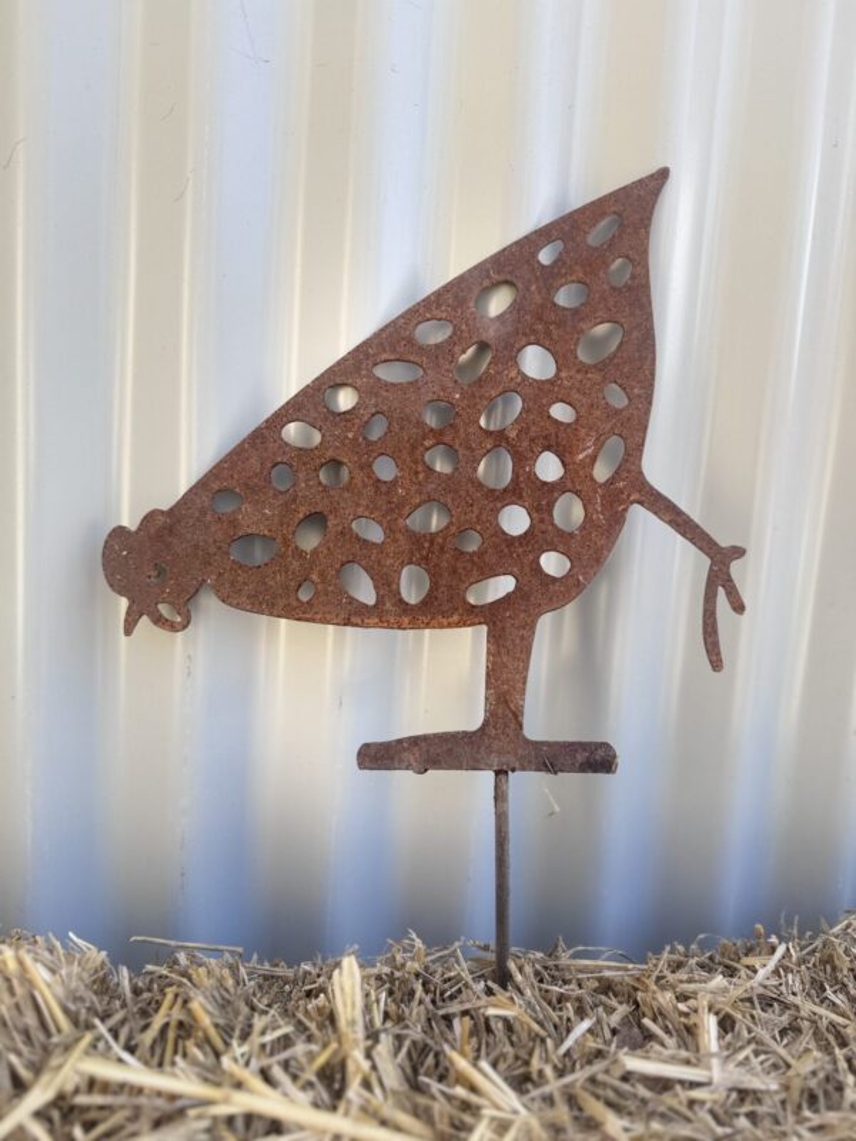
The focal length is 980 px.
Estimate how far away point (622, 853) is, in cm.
57.6
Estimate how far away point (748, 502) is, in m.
0.561
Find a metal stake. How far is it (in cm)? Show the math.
Location: (502, 875)
Edge pixels: (500, 769), (502, 986)
Size in the image = sqrt((502 - 500)^2 + (986 - 769)^2) = 217 px
Real size: about 11.2 cm
Depth = focal length * real size / size in the image = 980 * 11.2 / 217 = 50.6 cm
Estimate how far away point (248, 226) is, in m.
0.523
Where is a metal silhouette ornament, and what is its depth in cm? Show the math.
Location: (451, 484)
Edge pixels: (126, 632), (662, 181)
Size in the image = sqrt((662 - 126)^2 + (632 - 181)^2) = 700 px
Real size: about 36.0 cm
Depth = focal length * real size / size in the image = 980 * 36.0 / 700 = 50.4 cm
